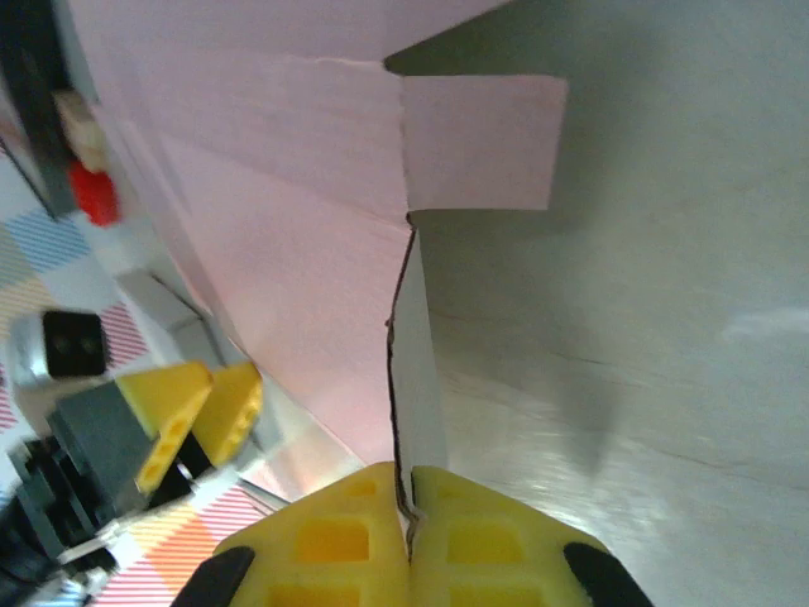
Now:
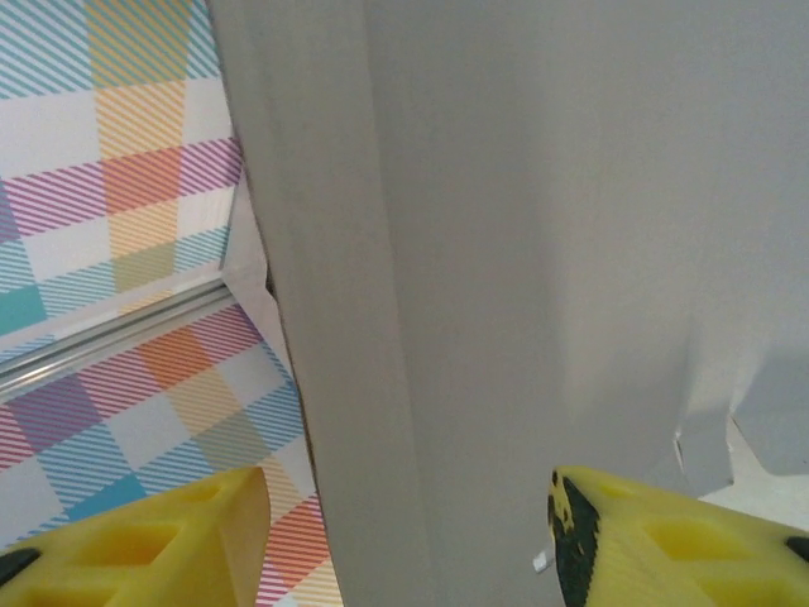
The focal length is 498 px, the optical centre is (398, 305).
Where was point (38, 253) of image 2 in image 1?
out of view
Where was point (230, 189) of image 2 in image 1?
out of view
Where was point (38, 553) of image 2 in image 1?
on the gripper
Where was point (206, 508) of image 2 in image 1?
on the gripper
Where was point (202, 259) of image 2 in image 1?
out of view
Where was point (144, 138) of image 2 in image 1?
out of view
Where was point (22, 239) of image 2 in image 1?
out of view
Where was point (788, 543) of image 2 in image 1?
on the gripper
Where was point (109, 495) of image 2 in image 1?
out of view
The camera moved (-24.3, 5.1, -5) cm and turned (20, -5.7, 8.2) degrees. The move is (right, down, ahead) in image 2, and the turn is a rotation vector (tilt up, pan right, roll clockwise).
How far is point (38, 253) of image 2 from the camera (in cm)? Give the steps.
Same point in image 1: out of view, so can't triangulate
Estimated depth: about 56.0 cm
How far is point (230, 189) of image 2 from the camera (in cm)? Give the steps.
Same point in image 1: out of view, so can't triangulate
Estimated depth: about 68.7 cm
